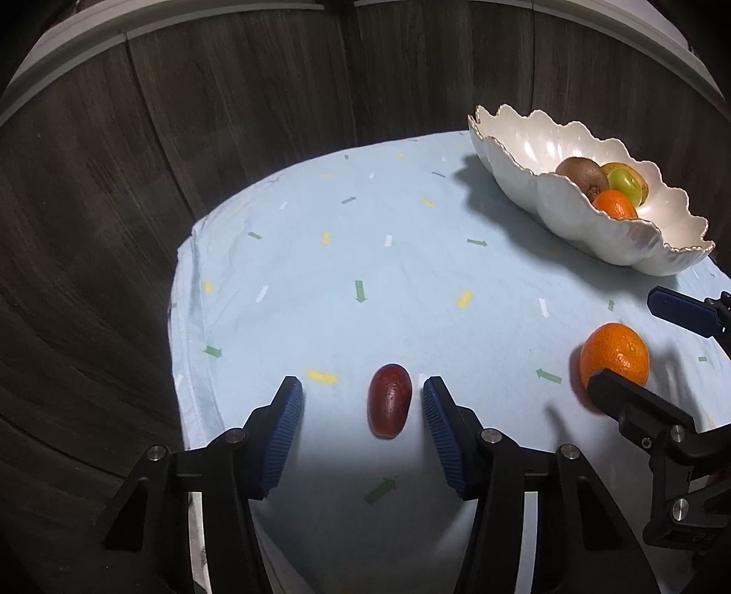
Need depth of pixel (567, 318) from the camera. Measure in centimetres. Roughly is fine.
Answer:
About 14 centimetres.
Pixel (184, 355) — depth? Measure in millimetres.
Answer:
About 147 millimetres.
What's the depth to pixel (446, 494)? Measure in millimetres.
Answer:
About 97 millimetres.
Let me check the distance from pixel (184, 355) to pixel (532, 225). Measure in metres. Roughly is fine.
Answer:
About 0.28 metres.
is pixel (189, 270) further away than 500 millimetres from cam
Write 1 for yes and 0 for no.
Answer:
0
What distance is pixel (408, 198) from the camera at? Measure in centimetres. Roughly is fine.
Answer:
About 24 centimetres.
